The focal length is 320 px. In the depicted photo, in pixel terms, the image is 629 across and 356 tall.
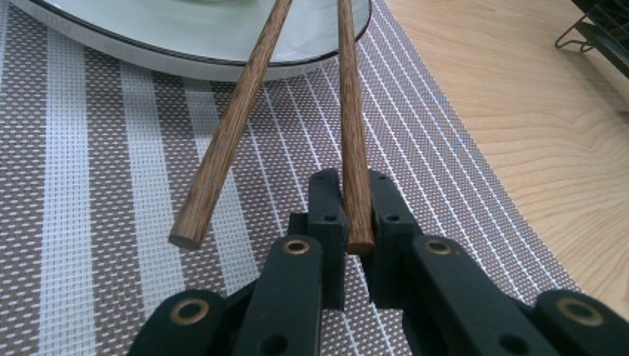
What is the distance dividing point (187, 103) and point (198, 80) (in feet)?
0.046

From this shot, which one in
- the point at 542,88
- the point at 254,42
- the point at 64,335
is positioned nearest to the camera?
the point at 64,335

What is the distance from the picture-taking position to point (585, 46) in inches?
16.13

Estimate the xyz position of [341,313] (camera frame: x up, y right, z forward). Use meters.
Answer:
(-0.047, 0.009, 0.111)

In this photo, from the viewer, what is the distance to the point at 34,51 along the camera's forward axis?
0.382 ft

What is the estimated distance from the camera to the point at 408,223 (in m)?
0.074

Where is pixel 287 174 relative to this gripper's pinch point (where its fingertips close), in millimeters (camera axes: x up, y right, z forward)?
(9, -21, 18)

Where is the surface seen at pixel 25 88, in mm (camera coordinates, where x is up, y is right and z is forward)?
(30, -98, 108)

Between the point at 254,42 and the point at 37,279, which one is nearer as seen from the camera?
the point at 37,279

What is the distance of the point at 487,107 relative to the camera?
0.757ft

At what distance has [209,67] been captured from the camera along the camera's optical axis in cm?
10.6

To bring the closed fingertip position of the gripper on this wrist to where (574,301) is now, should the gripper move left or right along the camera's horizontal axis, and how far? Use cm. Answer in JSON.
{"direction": "right", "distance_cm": 3.6}

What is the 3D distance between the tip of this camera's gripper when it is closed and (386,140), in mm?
66

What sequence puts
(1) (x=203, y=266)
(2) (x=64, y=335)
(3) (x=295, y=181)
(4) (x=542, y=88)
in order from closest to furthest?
(2) (x=64, y=335), (1) (x=203, y=266), (3) (x=295, y=181), (4) (x=542, y=88)

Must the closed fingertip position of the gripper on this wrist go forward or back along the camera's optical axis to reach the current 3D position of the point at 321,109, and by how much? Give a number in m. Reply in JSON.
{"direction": "forward", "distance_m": 0.047}

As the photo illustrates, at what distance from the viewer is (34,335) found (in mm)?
78

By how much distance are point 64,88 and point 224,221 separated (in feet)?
0.245

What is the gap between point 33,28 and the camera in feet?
0.398

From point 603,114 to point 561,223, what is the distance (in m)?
0.205

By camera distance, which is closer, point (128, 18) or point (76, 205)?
point (76, 205)

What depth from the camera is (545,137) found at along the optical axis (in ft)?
0.795

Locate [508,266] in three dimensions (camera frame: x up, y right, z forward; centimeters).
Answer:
(-4.3, 9.3, 15.4)

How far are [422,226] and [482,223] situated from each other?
0.138 ft

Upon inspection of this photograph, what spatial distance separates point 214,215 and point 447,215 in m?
0.109

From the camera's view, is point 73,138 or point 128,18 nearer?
point 73,138

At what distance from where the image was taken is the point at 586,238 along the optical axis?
0.194m

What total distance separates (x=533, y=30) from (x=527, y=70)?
0.119m
